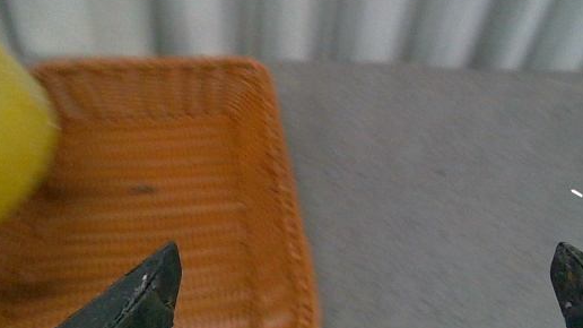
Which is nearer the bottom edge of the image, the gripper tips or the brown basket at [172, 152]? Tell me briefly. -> The gripper tips are nearer the bottom of the image than the brown basket at [172, 152].
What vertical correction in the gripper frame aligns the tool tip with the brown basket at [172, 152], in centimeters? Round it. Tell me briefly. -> It's 15 cm down in the gripper's frame.
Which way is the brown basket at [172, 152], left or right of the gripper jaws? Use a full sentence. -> Aligning the TCP with the brown basket at [172, 152] requires a shift to the left.
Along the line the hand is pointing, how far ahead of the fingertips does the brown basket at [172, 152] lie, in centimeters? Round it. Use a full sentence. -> The along-axis distance from the fingertips to the brown basket at [172, 152] works out to 30 cm.
